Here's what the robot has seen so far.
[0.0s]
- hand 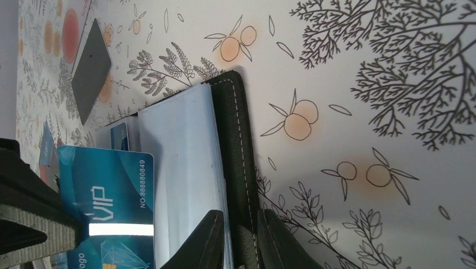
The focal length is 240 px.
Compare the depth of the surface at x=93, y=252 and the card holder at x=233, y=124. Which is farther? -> surface at x=93, y=252
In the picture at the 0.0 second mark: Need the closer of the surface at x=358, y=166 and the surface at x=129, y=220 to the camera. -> surface at x=358, y=166
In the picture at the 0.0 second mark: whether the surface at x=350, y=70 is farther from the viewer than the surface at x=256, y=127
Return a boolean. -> False
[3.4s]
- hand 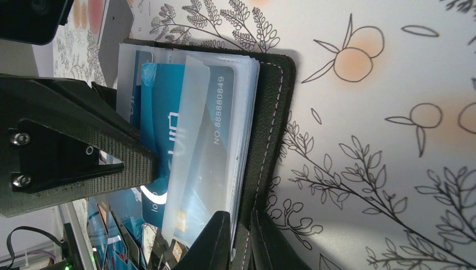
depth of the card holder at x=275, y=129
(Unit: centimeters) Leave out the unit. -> 8.4
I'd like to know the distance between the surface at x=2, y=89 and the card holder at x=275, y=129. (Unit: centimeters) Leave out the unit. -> 11.8
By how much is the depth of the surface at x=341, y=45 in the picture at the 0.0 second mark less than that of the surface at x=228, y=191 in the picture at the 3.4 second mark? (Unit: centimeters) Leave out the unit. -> 2.1
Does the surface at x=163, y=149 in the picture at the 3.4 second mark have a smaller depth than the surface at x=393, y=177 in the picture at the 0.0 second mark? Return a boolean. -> False
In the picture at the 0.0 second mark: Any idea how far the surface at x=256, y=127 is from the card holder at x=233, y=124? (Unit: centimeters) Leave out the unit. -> 1.0
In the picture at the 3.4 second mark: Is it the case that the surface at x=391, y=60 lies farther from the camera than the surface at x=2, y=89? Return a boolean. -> False
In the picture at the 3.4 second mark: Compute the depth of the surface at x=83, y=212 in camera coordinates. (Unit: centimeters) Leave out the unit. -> 36.5
